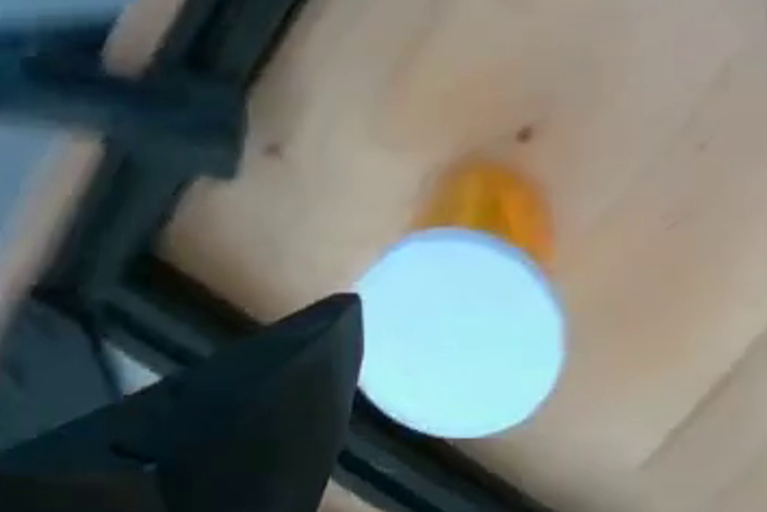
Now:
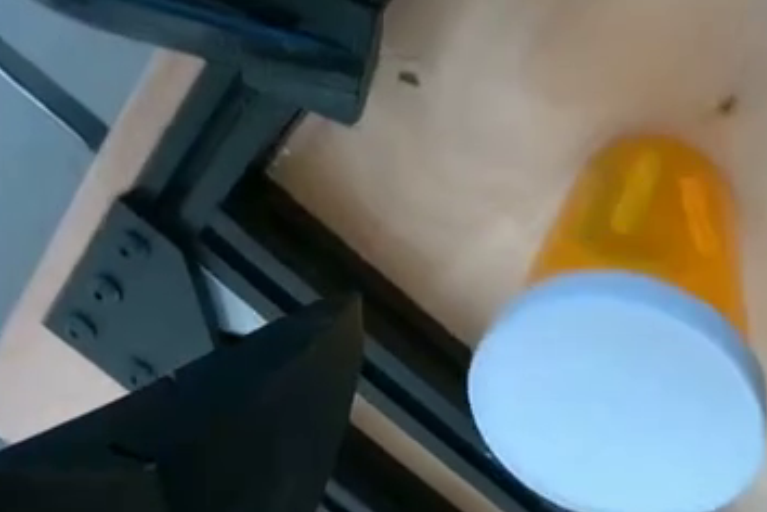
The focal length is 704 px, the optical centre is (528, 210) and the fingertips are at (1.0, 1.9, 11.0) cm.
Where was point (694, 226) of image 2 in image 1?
[515, 228]
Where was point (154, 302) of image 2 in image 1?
[57, 381]
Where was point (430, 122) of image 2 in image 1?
[294, 183]
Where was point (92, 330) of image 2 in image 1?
out of view
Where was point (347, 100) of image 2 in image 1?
[226, 158]
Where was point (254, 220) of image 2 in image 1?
[150, 289]
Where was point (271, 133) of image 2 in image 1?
[160, 206]
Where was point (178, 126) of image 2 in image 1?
[76, 211]
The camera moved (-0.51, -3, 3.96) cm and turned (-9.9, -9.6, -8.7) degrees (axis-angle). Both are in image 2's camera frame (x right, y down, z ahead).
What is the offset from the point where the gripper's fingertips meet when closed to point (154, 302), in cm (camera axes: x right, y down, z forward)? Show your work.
In image 1: (57, 381)
Lens distortion: small
With the camera's turn undone = (57, 381) rotated by (9.9, 9.6, 8.7) degrees = (209, 190)
Disparity in y = 190 - 302 = -112 px
Pixels from centre = 190 - 210 = -20 px
Depth = (focal length · move down - pixels from centre · move ahead) / disparity = (704 · (-3) - (-20) · 3.96) / (-112) = (-2112 - (-79.2)) / (-112) = -2032.8 / (-112) = 18.1 cm
Right of the camera = (x - centre x) · depth / focal length = (154 - 528) · 18.1 / 704 = -9.6 cm
Down from the camera = (y - centre y) · depth / focal length = (302 - 210) · 18.1 / 704 = 2.4 cm
Offset = (right, down, depth) - fingertips = (-9.6, 2.4, 18.1) - (1.0, 1.9, 11.0) = (-10.6, 0.5, 7.1) cm
Would closing now pinch that exact spot? no
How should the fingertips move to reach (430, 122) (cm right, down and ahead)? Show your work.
In image 1: (294, 183)
Lens distortion: small
With the camera's turn undone = (294, 183) rotated by (9.9, 9.6, 8.7) degrees = (431, 37)
Disparity in y = 37 - 122 = -85 px
Pixels from centre = 37 - 210 = -173 px
Depth = (focal length · move down - pixels from centre · move ahead) / disparity = (704 · (-3) - (-173) · 3.96) / (-85) = (-2112 - (-685.08)) / (-85) = -1426.92 / (-85) = 16.8 cm
Right of the camera = (x - centre x) · depth / focal length = (430 - 528) · 16.8 / 704 = -2.3 cm
Down from the camera = (y - centre y) · depth / focal length = (122 - 210) · 16.8 / 704 = -2.1 cm
Offset = (right, down, depth) - fingertips = (-2.3, -2.1, 16.8) - (1.0, 1.9, 11.0) = (-3.3, -4.0, 5.8) cm
Would closing now pinch that exact spot? no
